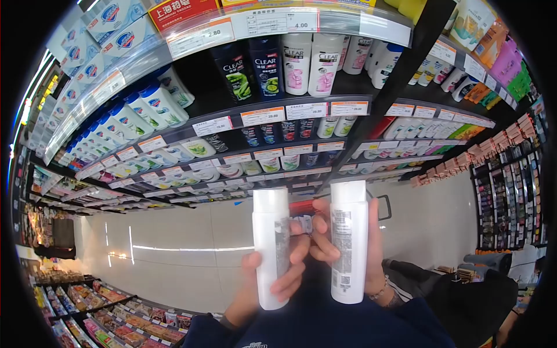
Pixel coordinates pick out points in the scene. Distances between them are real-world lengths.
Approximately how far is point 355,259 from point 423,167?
1.44 metres

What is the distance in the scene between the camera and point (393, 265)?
1230 millimetres

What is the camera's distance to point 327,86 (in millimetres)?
321

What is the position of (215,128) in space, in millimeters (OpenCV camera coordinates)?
(-155, -129, 382)

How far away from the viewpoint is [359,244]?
0.20m

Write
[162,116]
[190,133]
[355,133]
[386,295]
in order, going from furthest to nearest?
1. [355,133]
2. [190,133]
3. [162,116]
4. [386,295]

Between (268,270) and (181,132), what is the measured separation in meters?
0.37

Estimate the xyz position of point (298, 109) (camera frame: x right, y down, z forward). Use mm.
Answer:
(36, -163, 366)

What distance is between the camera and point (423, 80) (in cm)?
34.6

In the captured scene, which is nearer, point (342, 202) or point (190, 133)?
point (342, 202)

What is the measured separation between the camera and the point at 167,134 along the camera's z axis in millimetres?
370

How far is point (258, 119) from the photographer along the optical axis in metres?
0.38

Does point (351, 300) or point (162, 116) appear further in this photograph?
point (162, 116)

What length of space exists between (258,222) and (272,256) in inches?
1.79

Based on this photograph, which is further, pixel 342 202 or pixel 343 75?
pixel 343 75

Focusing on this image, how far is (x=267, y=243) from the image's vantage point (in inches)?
7.99

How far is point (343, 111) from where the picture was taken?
0.38 meters

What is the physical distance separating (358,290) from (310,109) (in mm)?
356

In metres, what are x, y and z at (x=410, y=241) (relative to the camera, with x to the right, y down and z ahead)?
(1.152, 0.516, 1.227)

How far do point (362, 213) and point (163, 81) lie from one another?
44.5 centimetres

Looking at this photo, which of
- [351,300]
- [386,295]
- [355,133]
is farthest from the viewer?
[355,133]

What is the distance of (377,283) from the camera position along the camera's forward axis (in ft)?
0.80

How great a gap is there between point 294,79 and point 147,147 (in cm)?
42.2
